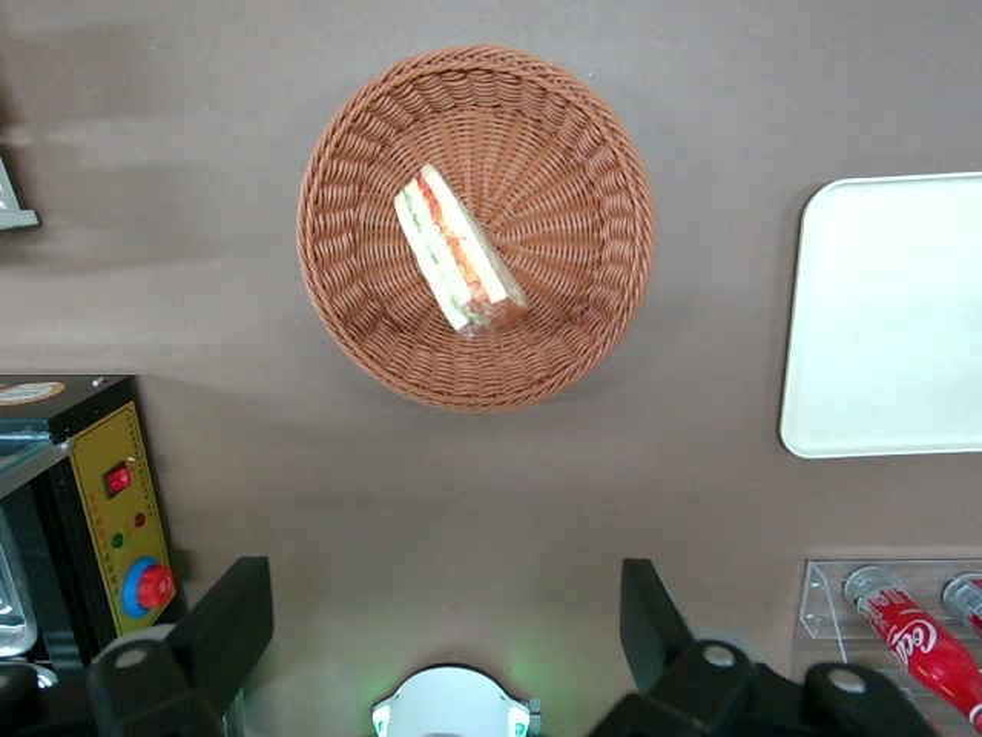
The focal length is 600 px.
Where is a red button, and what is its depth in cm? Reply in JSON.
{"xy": [118, 479], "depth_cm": 56.1}
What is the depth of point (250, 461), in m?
0.618
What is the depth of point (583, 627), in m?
0.676
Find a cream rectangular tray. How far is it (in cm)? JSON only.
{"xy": [884, 317], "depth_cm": 55.3}
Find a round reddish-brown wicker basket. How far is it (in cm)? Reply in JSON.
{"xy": [571, 171], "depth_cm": 50.5}
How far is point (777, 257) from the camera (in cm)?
53.8
